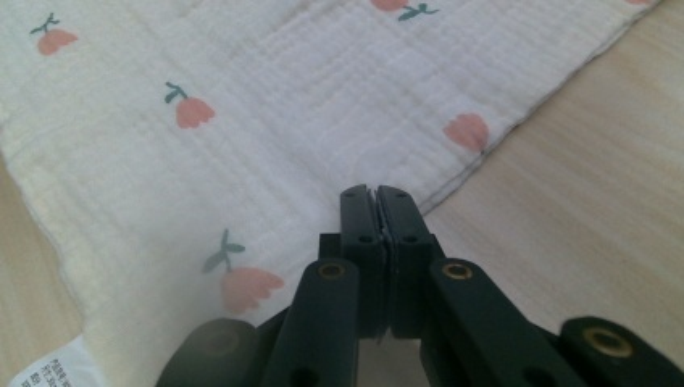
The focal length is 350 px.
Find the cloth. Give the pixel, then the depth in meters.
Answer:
(283, 97), 0.126 meters

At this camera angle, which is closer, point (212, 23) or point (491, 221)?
point (491, 221)

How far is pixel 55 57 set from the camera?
0.16 metres

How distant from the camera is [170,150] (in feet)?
0.39

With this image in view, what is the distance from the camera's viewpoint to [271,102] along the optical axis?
12.5 cm

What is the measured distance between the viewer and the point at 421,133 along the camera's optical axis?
0.342 feet

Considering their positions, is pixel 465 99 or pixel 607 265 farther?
pixel 465 99

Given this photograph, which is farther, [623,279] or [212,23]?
[212,23]

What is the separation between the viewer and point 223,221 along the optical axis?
4.01 inches

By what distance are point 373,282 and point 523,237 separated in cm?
6.1

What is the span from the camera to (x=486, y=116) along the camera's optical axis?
0.12m

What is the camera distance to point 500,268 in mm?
106

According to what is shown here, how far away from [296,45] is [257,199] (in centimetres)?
7.1

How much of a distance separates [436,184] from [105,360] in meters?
0.10

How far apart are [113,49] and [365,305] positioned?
162mm

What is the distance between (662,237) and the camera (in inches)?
4.15

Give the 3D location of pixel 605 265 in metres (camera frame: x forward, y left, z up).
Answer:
(0.104, -0.079, -0.022)

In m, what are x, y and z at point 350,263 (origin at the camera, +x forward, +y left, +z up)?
(0.070, -0.002, -0.014)
